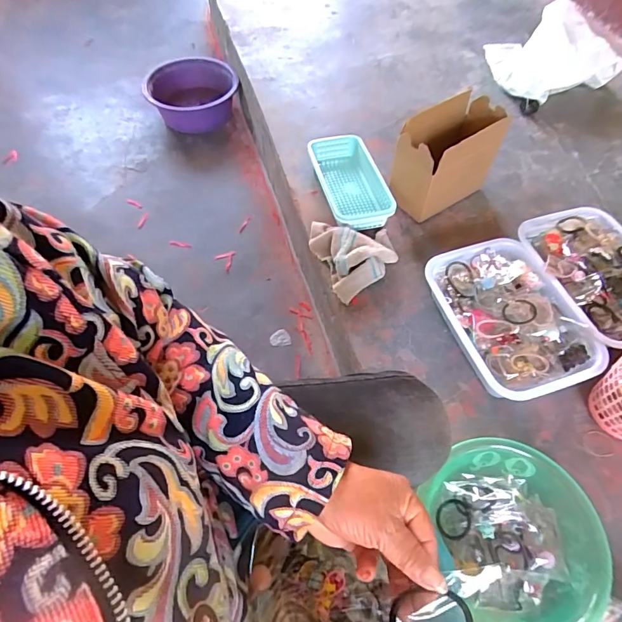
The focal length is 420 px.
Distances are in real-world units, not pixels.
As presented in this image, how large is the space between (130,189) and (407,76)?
34.40 inches

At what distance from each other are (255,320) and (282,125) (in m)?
0.508

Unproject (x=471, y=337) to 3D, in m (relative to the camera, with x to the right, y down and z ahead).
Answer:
(0.268, 0.045, 0.699)

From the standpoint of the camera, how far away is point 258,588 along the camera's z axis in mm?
368

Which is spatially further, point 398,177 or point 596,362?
point 398,177

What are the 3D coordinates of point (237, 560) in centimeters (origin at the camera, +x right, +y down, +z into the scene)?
(-5.8, 19.8, 33.1)

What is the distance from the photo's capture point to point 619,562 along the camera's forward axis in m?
0.587

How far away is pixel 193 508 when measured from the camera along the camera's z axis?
0.237 metres

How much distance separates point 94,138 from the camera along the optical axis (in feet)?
4.537

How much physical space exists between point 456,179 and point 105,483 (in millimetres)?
820

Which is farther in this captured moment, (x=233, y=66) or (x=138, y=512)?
(x=233, y=66)

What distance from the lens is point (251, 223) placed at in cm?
114.4

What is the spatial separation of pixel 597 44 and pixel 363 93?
614 mm

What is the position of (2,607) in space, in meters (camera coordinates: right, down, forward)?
(-0.083, 0.080, 0.112)

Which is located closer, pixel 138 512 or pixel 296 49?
pixel 138 512

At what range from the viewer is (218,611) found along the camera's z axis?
0.718 feet

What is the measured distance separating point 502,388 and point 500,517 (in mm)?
187

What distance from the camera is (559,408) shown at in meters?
0.692

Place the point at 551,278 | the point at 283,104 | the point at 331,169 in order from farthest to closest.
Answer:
the point at 283,104 > the point at 331,169 > the point at 551,278

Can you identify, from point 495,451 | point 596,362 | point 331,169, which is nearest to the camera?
point 495,451

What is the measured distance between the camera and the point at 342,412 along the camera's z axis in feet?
1.374

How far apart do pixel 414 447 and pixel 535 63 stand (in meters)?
1.203

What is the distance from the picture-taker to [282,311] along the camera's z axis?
99.7 centimetres
